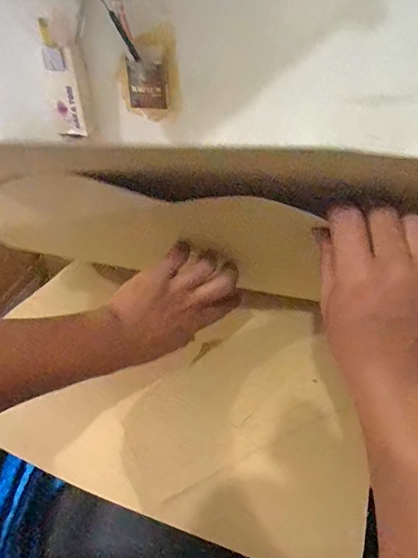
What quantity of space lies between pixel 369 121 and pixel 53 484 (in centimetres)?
71.0

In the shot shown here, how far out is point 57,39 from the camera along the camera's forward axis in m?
0.577

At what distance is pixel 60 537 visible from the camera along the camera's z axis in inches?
21.79

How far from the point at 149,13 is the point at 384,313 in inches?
20.13

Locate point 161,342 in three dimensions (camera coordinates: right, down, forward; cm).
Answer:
(-4.3, 5.8, 38.4)

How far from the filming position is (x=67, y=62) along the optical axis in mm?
602

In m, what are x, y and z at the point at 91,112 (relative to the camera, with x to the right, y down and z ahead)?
(-0.181, -0.257, 0.653)

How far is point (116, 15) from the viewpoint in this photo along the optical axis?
1.850 feet

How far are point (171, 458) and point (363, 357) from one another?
22.8 centimetres

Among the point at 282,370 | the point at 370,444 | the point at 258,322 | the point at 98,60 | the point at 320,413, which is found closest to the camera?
the point at 370,444

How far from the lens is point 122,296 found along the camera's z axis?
14.53 inches

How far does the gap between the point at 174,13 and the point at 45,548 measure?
0.723 meters

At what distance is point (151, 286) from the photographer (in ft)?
1.257

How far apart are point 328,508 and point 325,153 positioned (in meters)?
0.304

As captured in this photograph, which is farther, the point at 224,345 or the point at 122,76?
the point at 122,76

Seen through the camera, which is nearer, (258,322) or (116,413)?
(116,413)

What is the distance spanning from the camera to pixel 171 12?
563mm

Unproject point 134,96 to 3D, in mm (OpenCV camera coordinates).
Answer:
(-111, -270, 630)

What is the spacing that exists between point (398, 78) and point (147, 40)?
0.366 metres

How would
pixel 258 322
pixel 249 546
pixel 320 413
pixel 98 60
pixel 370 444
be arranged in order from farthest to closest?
pixel 98 60 > pixel 258 322 > pixel 320 413 > pixel 249 546 > pixel 370 444

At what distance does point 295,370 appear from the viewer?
1.567 ft

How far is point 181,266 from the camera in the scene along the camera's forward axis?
394 mm

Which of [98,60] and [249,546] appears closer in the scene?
[249,546]
